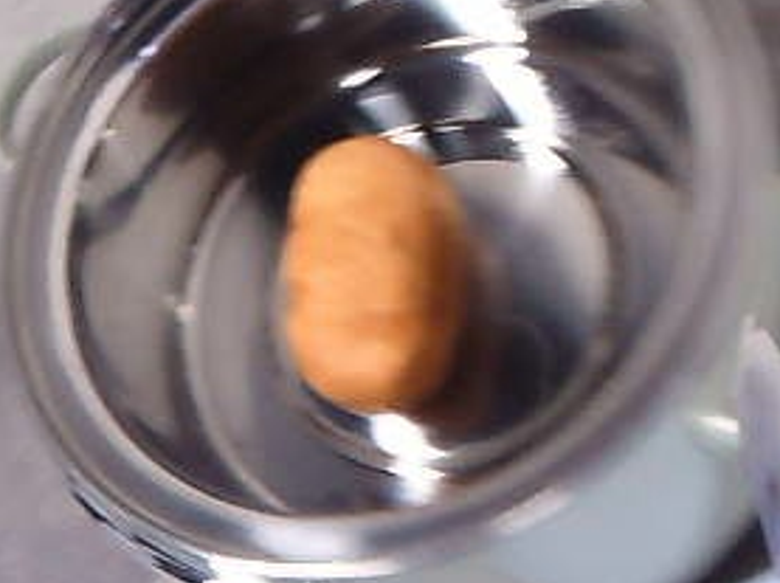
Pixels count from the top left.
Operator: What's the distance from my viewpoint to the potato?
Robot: ~38.5 centimeters
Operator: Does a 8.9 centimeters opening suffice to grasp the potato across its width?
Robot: Yes
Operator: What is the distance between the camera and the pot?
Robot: ~32.7 centimeters
